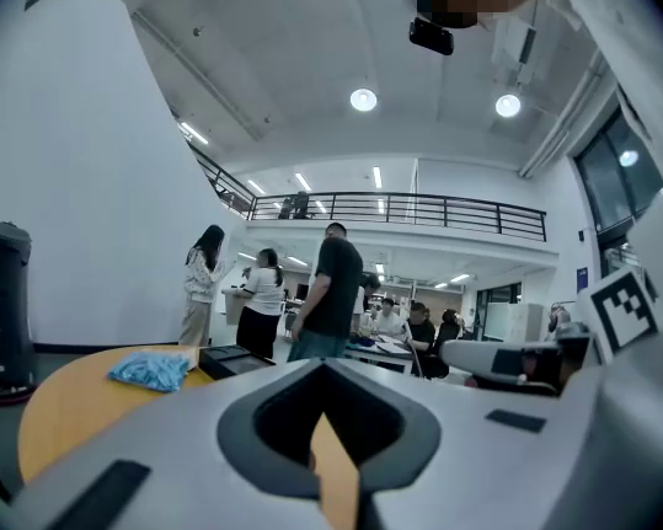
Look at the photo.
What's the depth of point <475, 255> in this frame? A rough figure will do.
327 cm.
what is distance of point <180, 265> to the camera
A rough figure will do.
189 cm.
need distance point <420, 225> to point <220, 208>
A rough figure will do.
353 cm.
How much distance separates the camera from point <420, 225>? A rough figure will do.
343 cm.
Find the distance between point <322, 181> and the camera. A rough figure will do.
678 cm.
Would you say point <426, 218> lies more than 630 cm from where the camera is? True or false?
False.
